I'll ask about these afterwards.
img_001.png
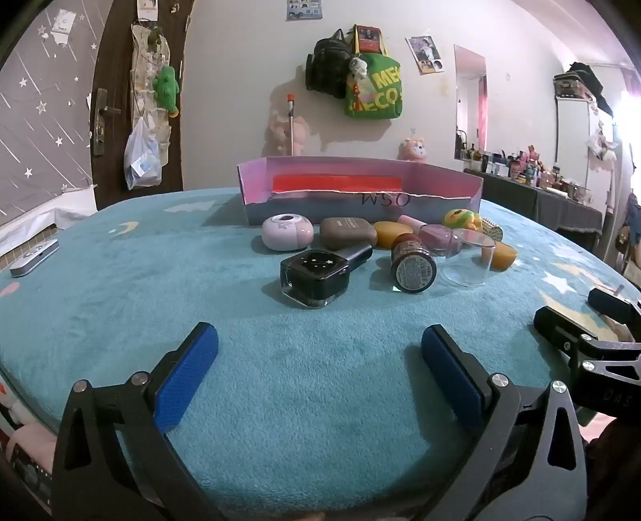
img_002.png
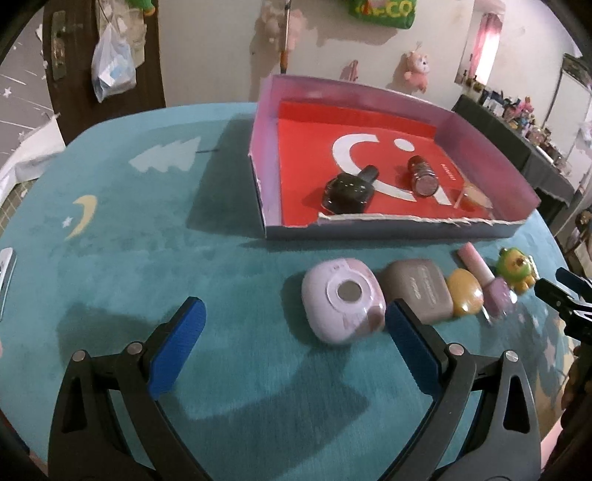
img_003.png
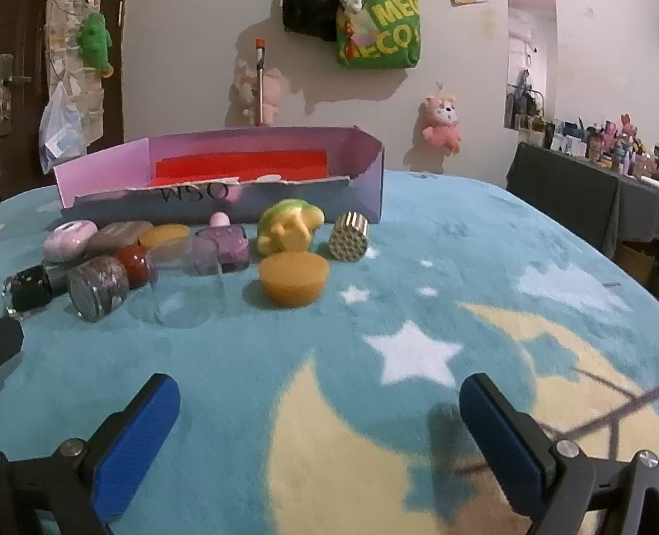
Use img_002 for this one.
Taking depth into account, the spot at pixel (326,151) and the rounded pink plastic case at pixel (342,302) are 7.3 inches apart.
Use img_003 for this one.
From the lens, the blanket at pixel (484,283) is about 7.8 inches away.
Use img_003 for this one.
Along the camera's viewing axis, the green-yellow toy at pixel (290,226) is 8.1 inches out.
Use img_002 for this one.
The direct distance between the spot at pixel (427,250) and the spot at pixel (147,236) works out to 9.0 inches.
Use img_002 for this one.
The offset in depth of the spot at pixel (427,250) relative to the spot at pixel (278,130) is -3.9 inches.
